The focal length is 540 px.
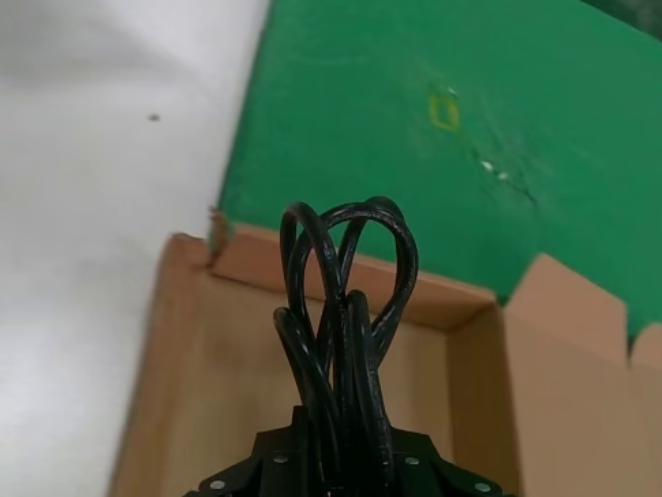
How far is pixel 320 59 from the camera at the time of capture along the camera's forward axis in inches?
17.73

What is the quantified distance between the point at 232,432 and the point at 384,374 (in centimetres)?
10.6

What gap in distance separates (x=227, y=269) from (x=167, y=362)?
0.217 feet

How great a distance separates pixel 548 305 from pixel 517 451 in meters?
0.11

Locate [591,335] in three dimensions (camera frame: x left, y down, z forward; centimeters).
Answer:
(-19.4, 6.5, 41.0)

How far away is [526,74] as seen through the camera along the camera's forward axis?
0.58 m

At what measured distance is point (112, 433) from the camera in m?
0.27

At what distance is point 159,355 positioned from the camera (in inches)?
10.38

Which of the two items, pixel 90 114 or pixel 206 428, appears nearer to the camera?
pixel 206 428

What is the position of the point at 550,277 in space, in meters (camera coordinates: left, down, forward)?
(-0.151, 0.020, 0.377)

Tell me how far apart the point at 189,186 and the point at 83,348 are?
0.407 feet

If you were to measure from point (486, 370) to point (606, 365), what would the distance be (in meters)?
0.14

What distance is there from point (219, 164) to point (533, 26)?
17.83 inches

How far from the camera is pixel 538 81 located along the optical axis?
58.0 centimetres

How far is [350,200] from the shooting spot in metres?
0.40

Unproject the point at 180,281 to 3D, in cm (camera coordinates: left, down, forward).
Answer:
(8.2, 1.8, 28.8)

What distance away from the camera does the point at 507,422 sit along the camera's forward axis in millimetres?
317

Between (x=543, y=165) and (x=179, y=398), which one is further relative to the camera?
(x=543, y=165)

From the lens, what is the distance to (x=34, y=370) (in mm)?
267

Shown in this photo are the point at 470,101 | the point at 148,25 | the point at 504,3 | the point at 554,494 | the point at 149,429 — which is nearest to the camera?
the point at 149,429

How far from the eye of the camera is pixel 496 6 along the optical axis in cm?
61.2

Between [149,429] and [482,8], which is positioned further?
[482,8]

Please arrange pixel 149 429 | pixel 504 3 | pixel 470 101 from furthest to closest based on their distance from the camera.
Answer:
pixel 504 3 > pixel 470 101 > pixel 149 429
